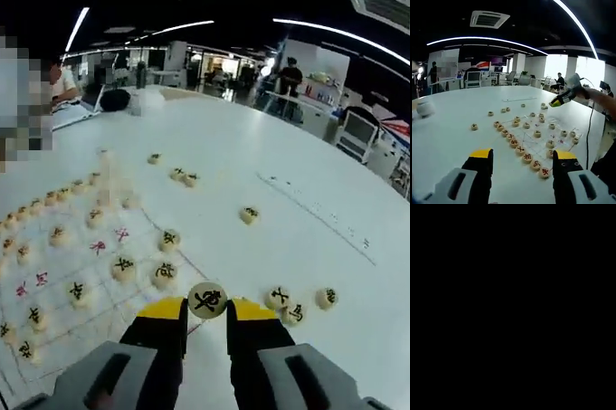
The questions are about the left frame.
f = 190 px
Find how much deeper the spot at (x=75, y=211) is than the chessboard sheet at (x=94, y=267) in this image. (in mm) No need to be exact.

57 mm farther.

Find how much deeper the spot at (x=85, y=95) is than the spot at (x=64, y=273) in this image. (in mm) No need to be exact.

522 mm farther.

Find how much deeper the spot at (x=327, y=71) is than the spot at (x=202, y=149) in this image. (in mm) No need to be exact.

1966 mm farther.

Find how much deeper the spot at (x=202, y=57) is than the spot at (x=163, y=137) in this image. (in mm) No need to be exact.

3831 mm farther.

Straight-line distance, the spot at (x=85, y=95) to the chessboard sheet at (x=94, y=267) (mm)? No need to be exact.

Somewhere around 912 mm.

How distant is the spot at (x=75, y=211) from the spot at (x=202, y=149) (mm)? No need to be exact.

roughly 294 mm

